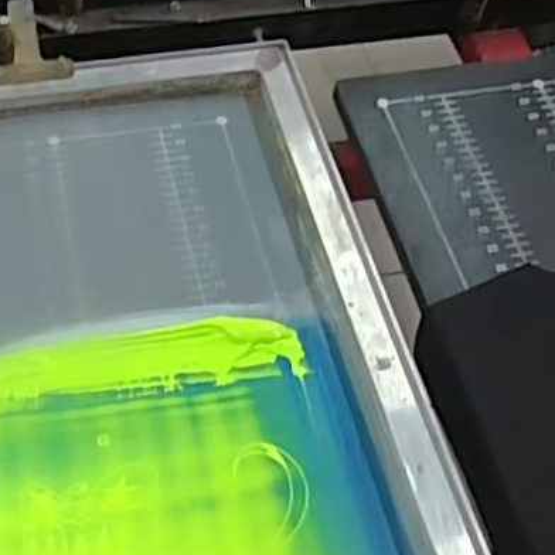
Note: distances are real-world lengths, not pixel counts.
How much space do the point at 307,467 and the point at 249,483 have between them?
45mm

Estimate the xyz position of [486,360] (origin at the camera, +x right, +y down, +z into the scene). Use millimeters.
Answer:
(159, 66, 682)

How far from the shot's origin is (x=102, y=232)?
27.22 inches

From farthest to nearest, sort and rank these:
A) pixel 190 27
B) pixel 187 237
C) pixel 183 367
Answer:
pixel 190 27 > pixel 187 237 > pixel 183 367

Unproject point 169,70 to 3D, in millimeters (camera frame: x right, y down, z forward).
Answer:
(-103, -193, 771)

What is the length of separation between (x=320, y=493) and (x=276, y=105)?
0.36m

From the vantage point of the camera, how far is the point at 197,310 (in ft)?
2.15

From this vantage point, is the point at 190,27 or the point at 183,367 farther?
the point at 190,27

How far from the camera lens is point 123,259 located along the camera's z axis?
0.68 metres

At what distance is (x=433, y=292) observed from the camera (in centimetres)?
71.2

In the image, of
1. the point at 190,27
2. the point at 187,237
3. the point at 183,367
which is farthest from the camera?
the point at 190,27

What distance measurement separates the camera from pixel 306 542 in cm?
57.0

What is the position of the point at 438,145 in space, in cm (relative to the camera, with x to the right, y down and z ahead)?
(14.3, -12.0, 80.5)

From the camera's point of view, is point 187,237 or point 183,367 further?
point 187,237

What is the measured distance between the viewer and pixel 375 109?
2.676 ft

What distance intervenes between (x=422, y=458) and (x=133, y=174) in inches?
13.48

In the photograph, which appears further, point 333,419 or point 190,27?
point 190,27

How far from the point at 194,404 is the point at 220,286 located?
10.8cm

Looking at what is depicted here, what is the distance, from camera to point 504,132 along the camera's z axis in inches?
33.09

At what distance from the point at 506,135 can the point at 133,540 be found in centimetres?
52.6

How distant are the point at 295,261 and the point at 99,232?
0.548 ft

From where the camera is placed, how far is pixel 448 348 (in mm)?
687

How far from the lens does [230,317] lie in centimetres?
65.5
